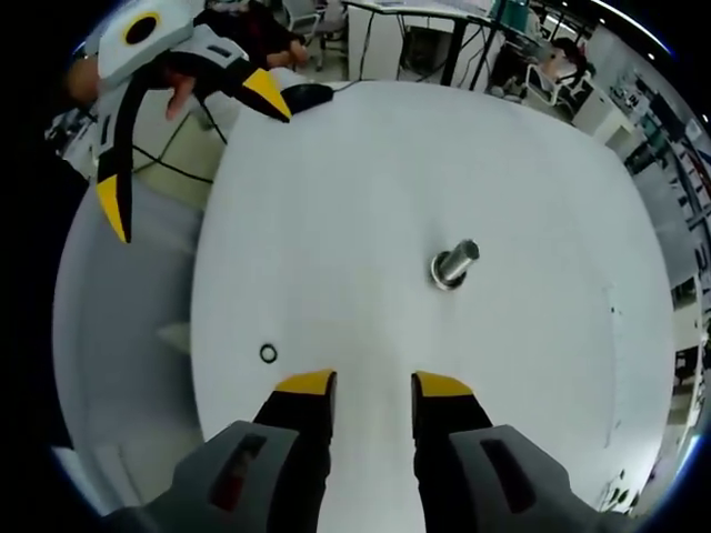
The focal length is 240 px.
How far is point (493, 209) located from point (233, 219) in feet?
1.028

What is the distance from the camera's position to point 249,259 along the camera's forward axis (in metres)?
0.227

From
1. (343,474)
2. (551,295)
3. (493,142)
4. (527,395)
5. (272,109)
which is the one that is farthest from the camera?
(493,142)

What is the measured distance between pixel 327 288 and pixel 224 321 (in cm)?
11.2

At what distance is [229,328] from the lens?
0.669 ft

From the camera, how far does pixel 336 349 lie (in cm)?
20.2

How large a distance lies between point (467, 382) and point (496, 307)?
83 mm

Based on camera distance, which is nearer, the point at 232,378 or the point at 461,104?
the point at 232,378

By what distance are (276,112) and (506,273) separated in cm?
26.7

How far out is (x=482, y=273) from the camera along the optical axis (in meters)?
0.227

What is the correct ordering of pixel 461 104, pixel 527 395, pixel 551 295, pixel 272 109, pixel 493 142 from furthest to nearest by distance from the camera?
pixel 461 104, pixel 493 142, pixel 551 295, pixel 527 395, pixel 272 109

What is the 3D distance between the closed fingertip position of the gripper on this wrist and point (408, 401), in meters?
0.091

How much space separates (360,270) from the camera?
22.5 cm

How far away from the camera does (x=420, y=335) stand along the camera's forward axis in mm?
207

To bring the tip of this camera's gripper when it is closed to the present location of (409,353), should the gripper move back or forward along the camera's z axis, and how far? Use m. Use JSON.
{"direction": "forward", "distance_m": 0.077}

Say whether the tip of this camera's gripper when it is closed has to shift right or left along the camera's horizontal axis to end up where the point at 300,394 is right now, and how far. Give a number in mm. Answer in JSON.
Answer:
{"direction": "left", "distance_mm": 29}

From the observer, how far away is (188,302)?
215 millimetres

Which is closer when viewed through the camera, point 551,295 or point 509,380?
point 509,380

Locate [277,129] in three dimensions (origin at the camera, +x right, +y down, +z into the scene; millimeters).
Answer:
(-130, -215, 291)

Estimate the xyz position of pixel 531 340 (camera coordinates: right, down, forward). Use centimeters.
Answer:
(18.5, 7.5, 20.5)

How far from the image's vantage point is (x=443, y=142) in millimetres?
287

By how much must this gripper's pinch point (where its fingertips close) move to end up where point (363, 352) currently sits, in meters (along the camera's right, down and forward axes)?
(-0.004, 0.010, 0.076)

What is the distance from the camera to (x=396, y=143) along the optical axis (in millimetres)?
281

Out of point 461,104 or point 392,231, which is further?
point 461,104

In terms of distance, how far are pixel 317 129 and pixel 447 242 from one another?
0.238 m

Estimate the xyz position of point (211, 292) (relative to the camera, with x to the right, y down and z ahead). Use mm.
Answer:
(-163, 22, 214)

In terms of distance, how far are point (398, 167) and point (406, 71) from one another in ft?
6.388
